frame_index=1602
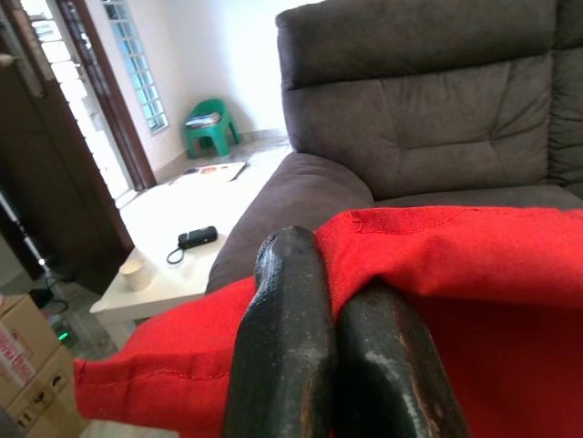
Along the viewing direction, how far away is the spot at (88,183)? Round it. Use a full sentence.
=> In camera coordinates, the spot at (88,183) has a depth of 42 inches.
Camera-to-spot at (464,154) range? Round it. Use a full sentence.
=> In this image, the depth of the spot at (464,154) is roughly 35 inches.
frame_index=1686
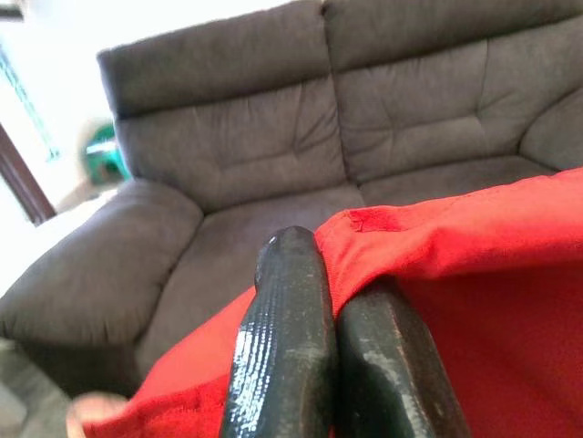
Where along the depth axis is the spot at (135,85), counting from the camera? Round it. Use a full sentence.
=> The spot at (135,85) sits 40 inches from the camera.
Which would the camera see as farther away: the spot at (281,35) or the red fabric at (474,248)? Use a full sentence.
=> Looking at the spot at (281,35) and the red fabric at (474,248), the one further back is the spot at (281,35).
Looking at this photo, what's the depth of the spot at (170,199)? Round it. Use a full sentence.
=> Relative to the camera, the spot at (170,199) sits at a depth of 39 inches.
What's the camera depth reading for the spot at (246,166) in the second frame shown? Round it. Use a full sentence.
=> The picture puts the spot at (246,166) in the second frame shown at a depth of 40 inches.
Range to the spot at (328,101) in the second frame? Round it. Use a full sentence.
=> From where the picture was taken, the spot at (328,101) in the second frame is about 40 inches away.
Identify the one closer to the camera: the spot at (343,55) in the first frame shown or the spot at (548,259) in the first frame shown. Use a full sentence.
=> Of the spot at (343,55) in the first frame shown and the spot at (548,259) in the first frame shown, the lower depth value goes to the spot at (548,259) in the first frame shown.
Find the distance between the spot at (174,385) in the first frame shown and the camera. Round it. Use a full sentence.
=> Measured from the camera, the spot at (174,385) in the first frame shown is 3 inches away.
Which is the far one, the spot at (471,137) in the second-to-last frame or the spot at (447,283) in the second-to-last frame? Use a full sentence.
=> For the spot at (471,137) in the second-to-last frame versus the spot at (447,283) in the second-to-last frame, the deeper object is the spot at (471,137) in the second-to-last frame.
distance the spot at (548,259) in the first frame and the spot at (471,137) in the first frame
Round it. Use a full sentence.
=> The segment joining the spot at (548,259) in the first frame and the spot at (471,137) in the first frame has a length of 37 inches.
